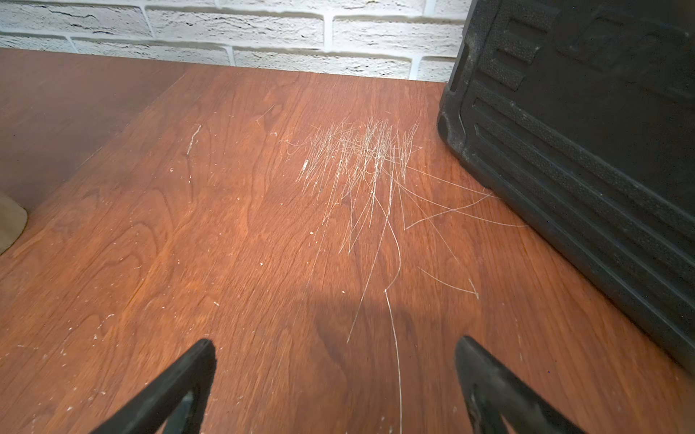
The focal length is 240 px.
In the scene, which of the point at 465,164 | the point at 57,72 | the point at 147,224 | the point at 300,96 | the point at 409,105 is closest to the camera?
the point at 147,224

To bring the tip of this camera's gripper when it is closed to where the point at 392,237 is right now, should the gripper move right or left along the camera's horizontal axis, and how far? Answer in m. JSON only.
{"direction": "right", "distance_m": 0.044}

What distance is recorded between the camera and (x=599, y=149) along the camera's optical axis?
0.477ft

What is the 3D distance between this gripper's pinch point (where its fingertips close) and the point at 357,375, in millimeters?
61

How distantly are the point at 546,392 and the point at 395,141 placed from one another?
217mm

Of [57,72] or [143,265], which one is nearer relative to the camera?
[143,265]

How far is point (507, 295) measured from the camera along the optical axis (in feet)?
0.542

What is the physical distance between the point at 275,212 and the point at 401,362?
0.143 meters

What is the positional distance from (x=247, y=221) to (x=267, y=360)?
0.342ft

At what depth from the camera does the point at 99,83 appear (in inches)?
14.52

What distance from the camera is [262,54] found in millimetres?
403

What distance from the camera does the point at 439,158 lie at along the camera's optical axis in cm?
24.7

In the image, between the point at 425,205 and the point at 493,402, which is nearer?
the point at 493,402

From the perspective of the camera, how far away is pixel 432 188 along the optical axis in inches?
8.79

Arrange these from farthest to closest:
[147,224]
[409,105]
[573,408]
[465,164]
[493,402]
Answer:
1. [409,105]
2. [465,164]
3. [147,224]
4. [573,408]
5. [493,402]

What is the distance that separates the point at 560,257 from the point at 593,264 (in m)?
0.018

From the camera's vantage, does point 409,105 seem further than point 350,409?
Yes

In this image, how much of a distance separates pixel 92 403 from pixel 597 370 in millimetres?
289

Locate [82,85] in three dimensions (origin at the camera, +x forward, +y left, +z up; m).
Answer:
(0.366, 0.383, 0.180)

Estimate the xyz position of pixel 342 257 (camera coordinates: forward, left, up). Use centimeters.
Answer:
(18.6, -0.5, -3.1)

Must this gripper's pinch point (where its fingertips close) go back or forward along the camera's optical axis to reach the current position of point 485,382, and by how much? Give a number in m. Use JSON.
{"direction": "back", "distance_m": 0.019}

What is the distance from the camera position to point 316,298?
0.168 meters

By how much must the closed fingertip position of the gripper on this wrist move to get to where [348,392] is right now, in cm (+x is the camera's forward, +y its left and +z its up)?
(4.2, -0.6, -4.3)

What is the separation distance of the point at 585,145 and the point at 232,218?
10.06 inches

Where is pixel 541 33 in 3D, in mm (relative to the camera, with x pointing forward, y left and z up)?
(156, -132, 107)

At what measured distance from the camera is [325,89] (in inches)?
13.29

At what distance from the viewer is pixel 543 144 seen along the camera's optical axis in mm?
172
